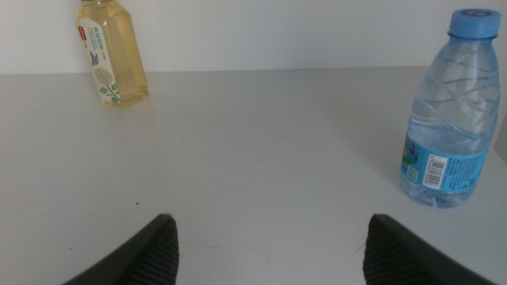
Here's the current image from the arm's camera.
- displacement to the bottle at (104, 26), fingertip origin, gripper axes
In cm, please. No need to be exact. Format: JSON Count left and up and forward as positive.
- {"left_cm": 20, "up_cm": 5, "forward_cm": 39}
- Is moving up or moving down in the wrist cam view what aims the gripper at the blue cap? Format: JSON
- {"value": "up"}
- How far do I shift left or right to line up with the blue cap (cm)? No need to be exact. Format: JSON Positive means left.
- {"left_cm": -14}
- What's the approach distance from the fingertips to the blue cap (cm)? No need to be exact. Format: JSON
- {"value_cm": 16}
